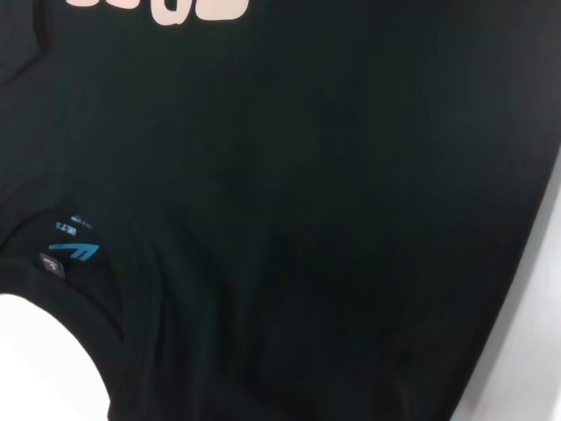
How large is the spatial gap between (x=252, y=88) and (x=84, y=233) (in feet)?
0.440

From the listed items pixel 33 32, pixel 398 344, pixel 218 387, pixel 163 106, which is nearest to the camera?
pixel 398 344

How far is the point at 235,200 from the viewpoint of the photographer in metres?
0.254

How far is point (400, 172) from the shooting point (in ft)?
0.694

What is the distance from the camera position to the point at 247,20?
0.860 feet

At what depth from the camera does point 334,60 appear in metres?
0.233

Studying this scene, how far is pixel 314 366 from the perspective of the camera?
0.222 meters

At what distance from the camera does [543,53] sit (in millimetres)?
189

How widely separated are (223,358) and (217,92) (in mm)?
130

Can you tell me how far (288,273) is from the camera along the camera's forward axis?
0.767 ft

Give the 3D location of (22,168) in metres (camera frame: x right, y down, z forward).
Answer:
(-0.171, -0.028, 0.348)

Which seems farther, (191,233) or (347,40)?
(191,233)

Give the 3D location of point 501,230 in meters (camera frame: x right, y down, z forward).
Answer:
(0.076, 0.007, 0.189)

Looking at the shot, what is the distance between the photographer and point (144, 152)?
0.952 feet

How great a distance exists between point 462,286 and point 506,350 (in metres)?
0.026

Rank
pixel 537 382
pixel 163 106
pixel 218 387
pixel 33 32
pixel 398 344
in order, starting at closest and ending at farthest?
1. pixel 537 382
2. pixel 398 344
3. pixel 218 387
4. pixel 163 106
5. pixel 33 32

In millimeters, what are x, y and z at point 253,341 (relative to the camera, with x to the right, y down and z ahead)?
(-14, 58, 239)

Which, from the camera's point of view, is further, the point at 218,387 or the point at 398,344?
the point at 218,387

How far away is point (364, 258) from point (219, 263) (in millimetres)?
75

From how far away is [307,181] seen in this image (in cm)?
23.3

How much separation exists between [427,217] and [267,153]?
0.267 ft

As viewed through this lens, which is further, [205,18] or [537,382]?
[205,18]

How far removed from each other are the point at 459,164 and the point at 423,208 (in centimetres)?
2.1
